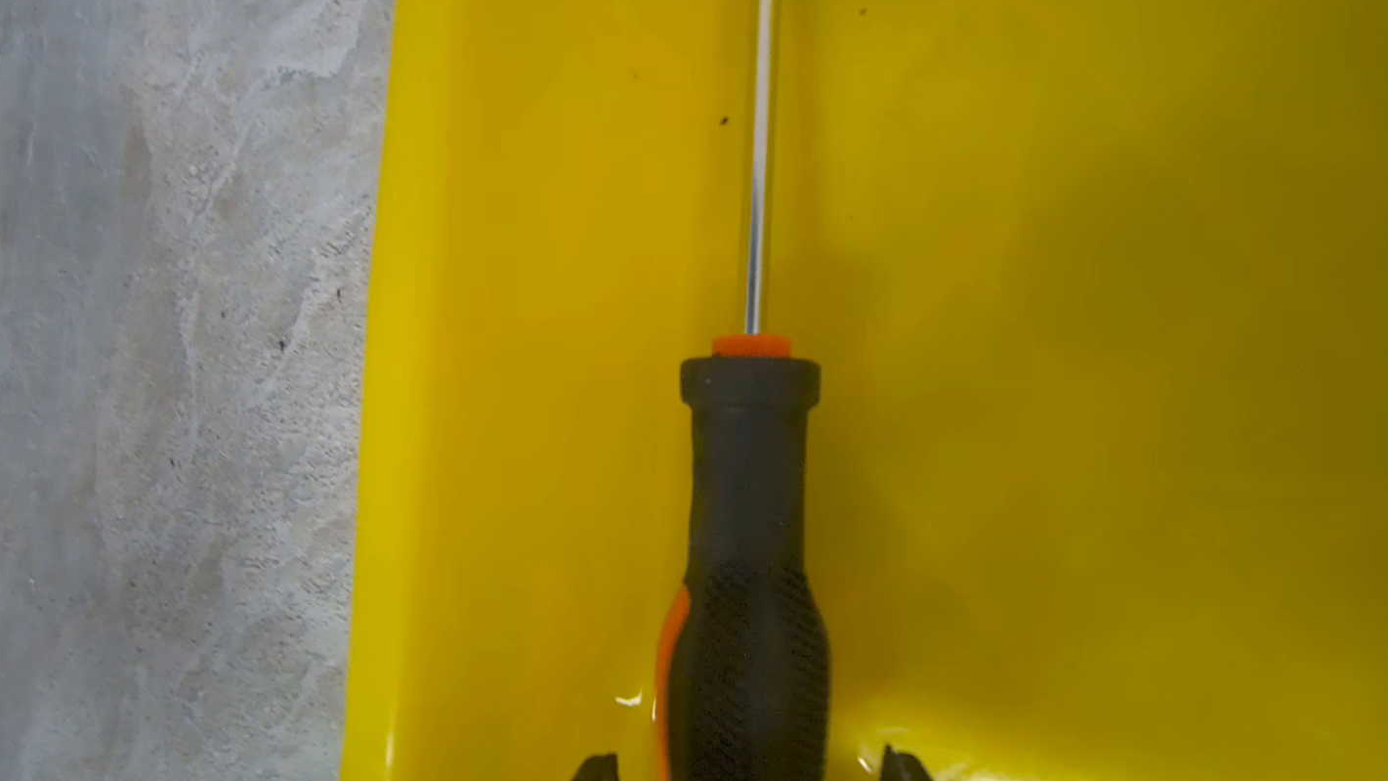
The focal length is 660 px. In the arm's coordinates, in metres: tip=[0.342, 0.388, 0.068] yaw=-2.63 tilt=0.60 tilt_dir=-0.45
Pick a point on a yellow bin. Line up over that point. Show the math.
Yellow bin: at (1266, 294)
Spot straight below the gripper: (758, 764)
Gap right in the picture ≈ 0.074 m
Gap up in the picture ≈ 0.066 m
Picture right, in the arm's axes = (cos(yaw), sin(yaw)) = (cos(-2.63), sin(-2.63)) = (-0.872, -0.490)
Picture up, in the arm's axes = (-sin(yaw), cos(yaw)) = (0.490, -0.872)
Move = gap right * picture right + gap up * picture up = 0.074 * (-0.872, -0.490) + 0.066 * (0.490, -0.872) = (-0.032, -0.094) m
Target = tip + move = (0.342, 0.388) + (-0.032, -0.094) = (0.310, 0.294) m
Length of the move = sqrt((-0.032)^2 + (-0.094)^2) = 0.099 m
Lined up before the move (within 0.02 m)? 0.099 >= 0.02, so no
